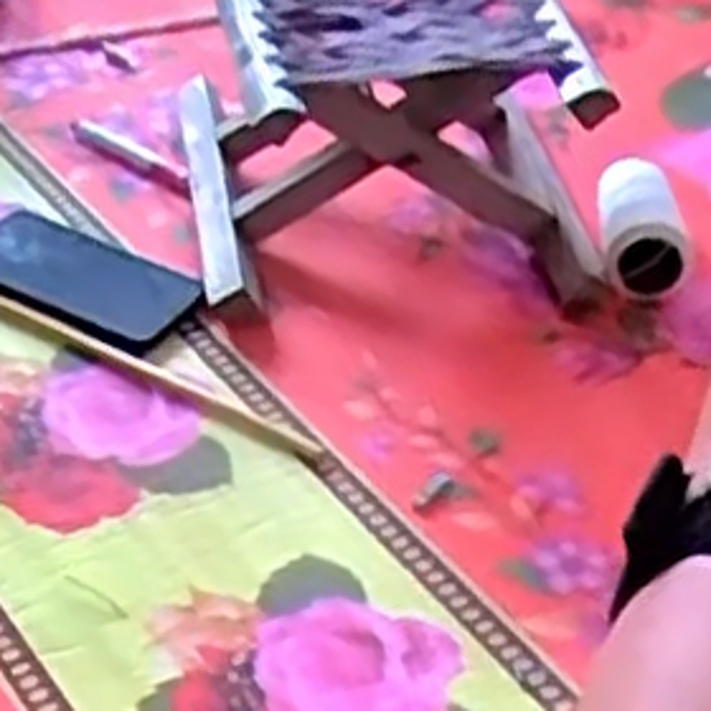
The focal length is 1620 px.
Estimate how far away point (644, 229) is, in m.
1.040
